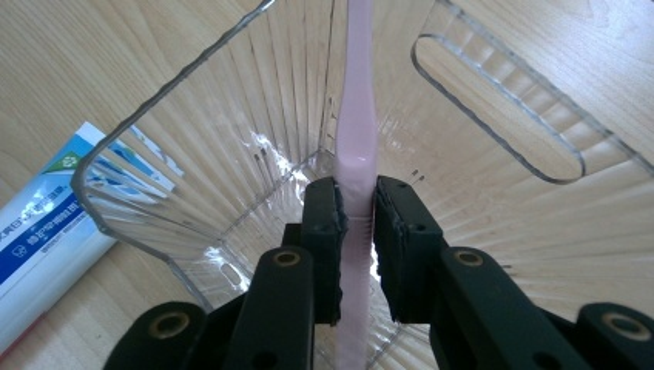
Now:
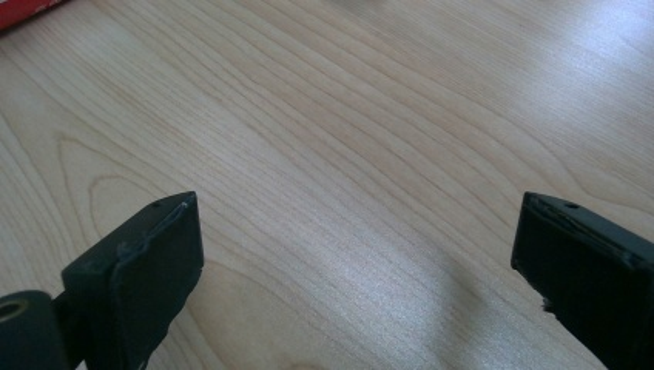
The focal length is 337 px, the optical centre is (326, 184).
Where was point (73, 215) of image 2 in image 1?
out of view
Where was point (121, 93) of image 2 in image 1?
out of view
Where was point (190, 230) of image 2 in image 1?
on the gripper
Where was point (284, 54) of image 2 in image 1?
out of view
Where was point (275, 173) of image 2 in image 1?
out of view
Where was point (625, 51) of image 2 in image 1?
out of view
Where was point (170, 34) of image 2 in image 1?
out of view
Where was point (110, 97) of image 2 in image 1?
out of view
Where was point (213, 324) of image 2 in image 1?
out of view
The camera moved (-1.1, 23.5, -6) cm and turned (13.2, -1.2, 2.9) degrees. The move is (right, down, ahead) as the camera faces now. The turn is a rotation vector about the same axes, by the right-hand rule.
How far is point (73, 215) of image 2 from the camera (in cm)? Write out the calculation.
Match in image 1: out of view, so can't triangulate
Estimated depth ~ 12.0 cm
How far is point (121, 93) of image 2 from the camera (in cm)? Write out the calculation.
Match in image 1: out of view, so can't triangulate
Estimated depth ~ 15.0 cm
